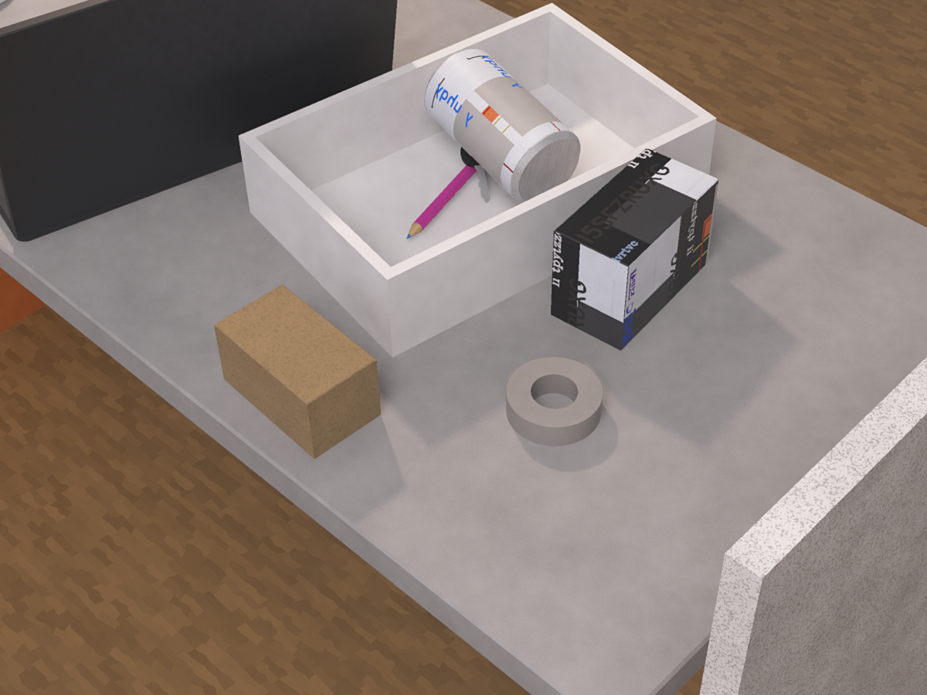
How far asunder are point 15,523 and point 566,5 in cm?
158.6

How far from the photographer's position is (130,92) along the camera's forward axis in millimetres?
1094

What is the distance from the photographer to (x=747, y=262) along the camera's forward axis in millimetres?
1129

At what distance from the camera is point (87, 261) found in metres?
1.141

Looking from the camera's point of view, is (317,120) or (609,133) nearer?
(317,120)

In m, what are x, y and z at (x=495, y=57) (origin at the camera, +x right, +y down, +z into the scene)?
(0.026, -0.238, 1.232)

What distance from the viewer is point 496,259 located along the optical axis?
42.15 inches

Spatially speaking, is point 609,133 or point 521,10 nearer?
point 609,133

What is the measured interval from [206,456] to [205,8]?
1.251 metres

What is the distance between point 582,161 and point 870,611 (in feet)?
1.635

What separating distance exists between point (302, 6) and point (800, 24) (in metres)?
2.101

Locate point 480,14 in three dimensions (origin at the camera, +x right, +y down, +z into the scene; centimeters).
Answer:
(1.5, -30.5, 137.3)

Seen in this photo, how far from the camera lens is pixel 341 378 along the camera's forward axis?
0.974 meters

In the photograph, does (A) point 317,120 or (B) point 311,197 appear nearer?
(B) point 311,197

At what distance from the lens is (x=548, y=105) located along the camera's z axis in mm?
1268

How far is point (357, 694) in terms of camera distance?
1.946m

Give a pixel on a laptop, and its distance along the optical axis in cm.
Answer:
[162, 93], 111.3 cm

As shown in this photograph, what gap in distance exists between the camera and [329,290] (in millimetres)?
1110
